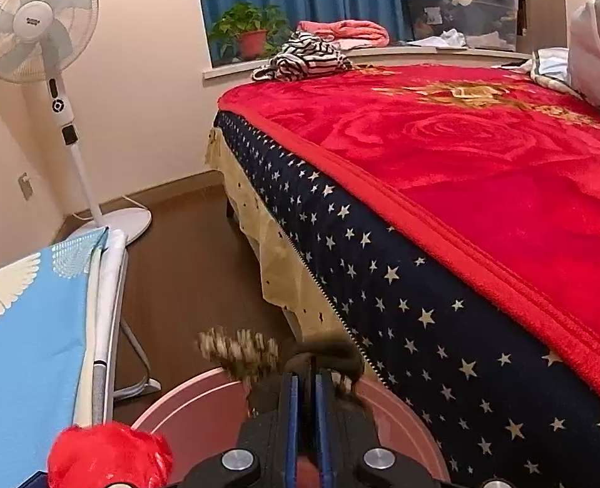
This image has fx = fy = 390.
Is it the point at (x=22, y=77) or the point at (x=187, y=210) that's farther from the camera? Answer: the point at (x=187, y=210)
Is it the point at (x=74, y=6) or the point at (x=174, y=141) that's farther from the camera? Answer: the point at (x=174, y=141)
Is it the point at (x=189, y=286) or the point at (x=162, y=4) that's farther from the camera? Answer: the point at (x=162, y=4)
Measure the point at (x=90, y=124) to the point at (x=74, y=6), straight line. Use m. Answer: about 0.53 metres
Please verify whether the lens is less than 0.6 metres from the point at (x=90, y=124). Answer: nope
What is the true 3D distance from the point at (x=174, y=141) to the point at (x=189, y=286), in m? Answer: about 0.73 metres
